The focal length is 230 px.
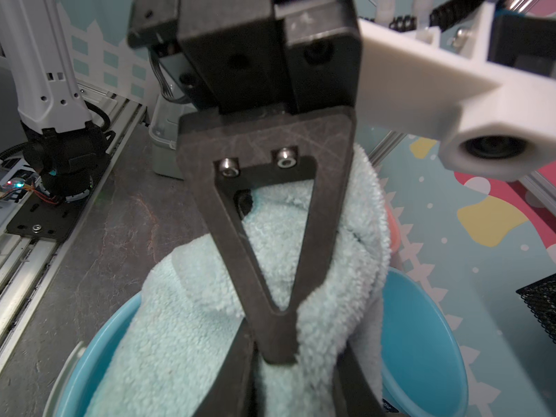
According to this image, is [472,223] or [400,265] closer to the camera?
[472,223]

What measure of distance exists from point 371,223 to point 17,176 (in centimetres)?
62.3

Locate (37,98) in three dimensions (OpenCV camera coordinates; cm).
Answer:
(-30.5, -13.0, 30.4)

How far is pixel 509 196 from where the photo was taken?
0.508 metres

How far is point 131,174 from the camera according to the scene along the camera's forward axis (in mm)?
539

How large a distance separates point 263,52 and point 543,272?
0.656 meters

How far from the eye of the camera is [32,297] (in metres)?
0.353

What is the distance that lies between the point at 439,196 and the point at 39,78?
0.846 metres

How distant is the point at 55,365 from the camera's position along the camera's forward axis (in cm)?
31.7

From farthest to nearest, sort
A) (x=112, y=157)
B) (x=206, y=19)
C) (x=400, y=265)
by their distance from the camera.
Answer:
(x=400, y=265), (x=112, y=157), (x=206, y=19)

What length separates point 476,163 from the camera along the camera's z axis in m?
0.094

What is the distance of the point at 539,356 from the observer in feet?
1.355

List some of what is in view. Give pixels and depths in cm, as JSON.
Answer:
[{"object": "cloth", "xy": [181, 317], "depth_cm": 9.6}]

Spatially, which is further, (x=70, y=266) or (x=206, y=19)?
(x=70, y=266)

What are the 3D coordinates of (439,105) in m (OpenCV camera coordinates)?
(0.065, -0.039, 0.091)

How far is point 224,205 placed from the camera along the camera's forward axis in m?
0.089

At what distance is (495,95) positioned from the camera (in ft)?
0.249

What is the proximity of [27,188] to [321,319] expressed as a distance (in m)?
0.579
